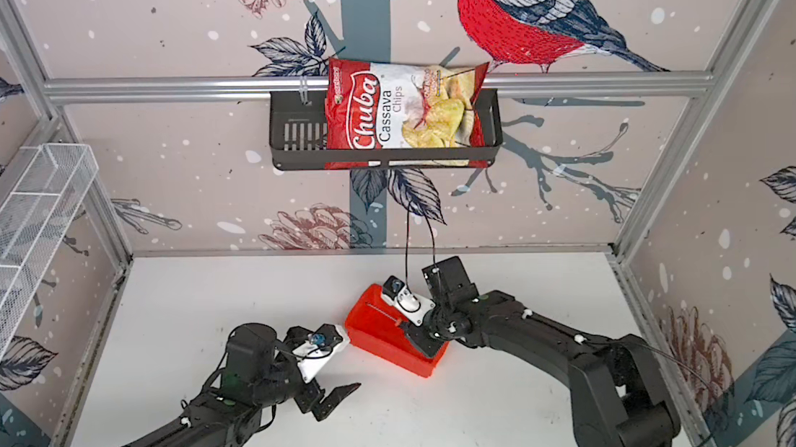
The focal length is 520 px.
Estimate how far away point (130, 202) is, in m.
1.17
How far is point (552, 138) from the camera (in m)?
1.06
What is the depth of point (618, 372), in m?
0.60
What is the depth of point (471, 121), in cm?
89.2
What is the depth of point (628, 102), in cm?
98.9
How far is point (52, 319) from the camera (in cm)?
100.2
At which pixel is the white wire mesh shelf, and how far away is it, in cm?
(23, 232), 83.7 cm
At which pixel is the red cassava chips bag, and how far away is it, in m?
(372, 104), 0.891 m
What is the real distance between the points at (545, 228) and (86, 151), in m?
0.98
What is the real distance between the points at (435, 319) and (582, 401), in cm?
33.5
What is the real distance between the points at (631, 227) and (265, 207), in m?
0.84
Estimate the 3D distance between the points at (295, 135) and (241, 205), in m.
0.29
